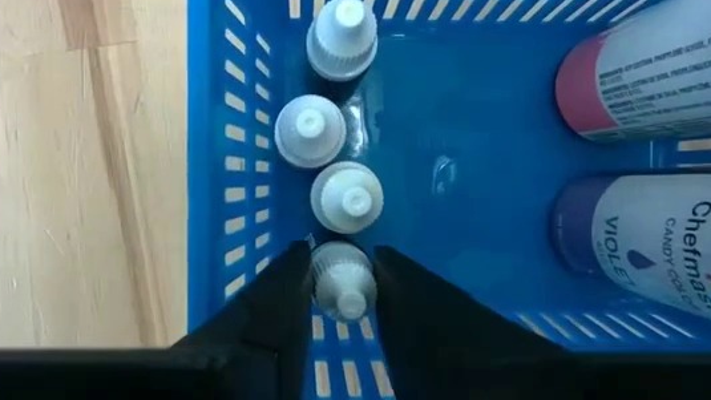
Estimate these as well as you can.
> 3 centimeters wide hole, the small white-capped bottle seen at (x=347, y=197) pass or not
Yep
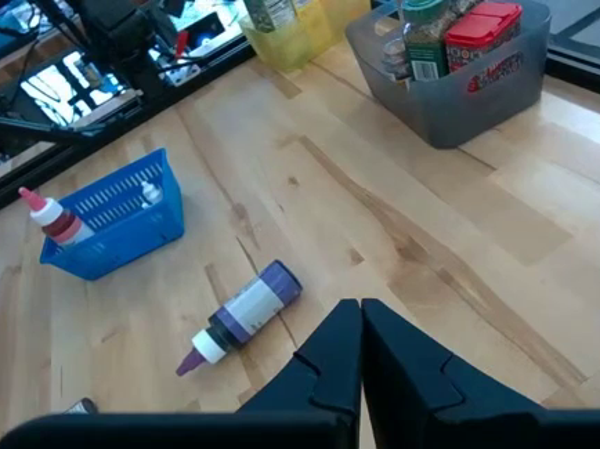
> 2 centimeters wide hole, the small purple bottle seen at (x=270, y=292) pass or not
Nope
